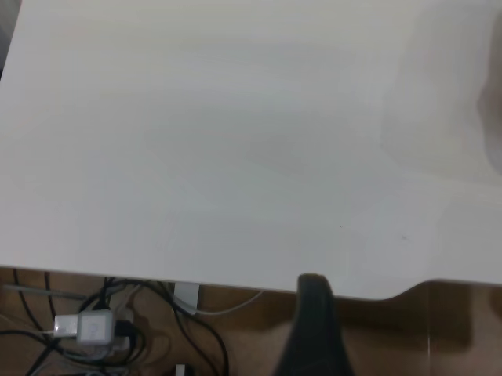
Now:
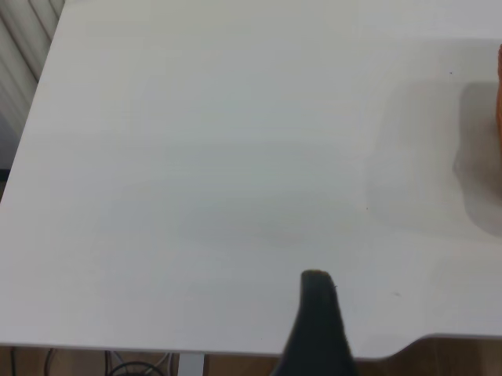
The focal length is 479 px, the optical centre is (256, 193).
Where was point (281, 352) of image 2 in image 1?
[280, 288]
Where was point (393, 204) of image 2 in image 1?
[408, 142]
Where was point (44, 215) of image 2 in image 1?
[37, 132]
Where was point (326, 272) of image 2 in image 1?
[332, 212]
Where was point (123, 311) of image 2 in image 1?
[121, 239]
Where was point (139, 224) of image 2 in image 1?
[138, 149]
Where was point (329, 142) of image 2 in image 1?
[346, 70]
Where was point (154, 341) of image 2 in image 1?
[152, 270]
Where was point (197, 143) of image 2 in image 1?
[202, 62]
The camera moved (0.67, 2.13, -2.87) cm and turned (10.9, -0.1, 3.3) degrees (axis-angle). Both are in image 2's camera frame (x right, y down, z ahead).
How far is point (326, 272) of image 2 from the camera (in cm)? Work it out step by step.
In image 1: (332, 212)
Lens distortion: small
Corrected for the turn = (332, 212) rotated by (-10.9, 0.1, -3.3) degrees = (338, 300)
Parallax in y = 300 − 272 = 28 px
Pixels from centre = 300 − 193 = 107 px
Depth = (focal length × move down − pixels from centre × move ahead) ÷ parallax = (479 × 2.13 − 107 × (-2.87)) ÷ 28 = (1020.27 − (-307.09)) ÷ 28 = 1327.36 ÷ 28 = 47.4 cm
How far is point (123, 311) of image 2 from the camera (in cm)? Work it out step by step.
In image 1: (121, 239)
Lens distortion: small
Corrected for the turn = (121, 239) rotated by (-10.9, 0.1, -3.3) degrees = (122, 342)
Parallax in y = 342 − 311 = 31 px
Pixels from centre = 342 − 193 = 149 px
Depth = (focal length × move down − pixels from centre × move ahead) ÷ parallax = (479 × 2.13 − 149 × (-2.87)) ÷ 31 = (1020.27 − (-427.63)) ÷ 31 = 1447.9 ÷ 31 = 46.7 cm
